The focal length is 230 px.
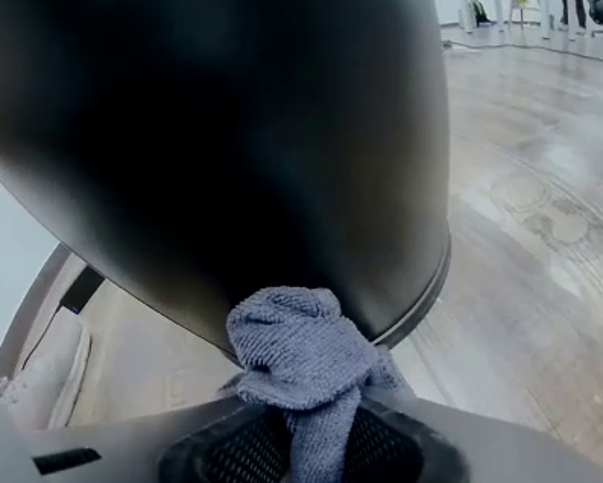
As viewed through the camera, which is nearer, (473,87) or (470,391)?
(470,391)

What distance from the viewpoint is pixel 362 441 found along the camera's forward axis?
0.067 metres

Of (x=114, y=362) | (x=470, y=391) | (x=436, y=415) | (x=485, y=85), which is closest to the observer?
(x=436, y=415)

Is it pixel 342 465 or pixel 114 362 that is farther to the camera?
pixel 114 362

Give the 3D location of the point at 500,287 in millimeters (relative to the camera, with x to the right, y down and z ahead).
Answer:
(120, 25, 109)

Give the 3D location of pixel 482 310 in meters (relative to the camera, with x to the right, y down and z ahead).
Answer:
(0.104, 0.037, 0.106)

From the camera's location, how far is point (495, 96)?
292mm

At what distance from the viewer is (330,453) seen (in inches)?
2.71

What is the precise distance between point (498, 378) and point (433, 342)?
4.0 centimetres

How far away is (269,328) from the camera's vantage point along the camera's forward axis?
81mm

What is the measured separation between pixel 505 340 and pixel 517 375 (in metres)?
0.020

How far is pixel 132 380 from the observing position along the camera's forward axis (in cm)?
18.1

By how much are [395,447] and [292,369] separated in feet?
0.143

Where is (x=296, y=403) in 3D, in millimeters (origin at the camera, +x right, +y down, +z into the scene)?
(-2, 56, 69)

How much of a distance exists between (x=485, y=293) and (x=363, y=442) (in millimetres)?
109

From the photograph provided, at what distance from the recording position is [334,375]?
69 mm

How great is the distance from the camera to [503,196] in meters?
0.152

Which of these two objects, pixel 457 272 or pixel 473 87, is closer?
pixel 457 272

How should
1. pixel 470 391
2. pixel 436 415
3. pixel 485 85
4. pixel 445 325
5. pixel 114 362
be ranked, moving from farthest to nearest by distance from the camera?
pixel 485 85 > pixel 114 362 > pixel 445 325 > pixel 470 391 > pixel 436 415

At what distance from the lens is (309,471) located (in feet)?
0.223

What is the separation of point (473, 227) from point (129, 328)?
378mm

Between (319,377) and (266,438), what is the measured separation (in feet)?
0.116

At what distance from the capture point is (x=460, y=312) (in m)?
0.111
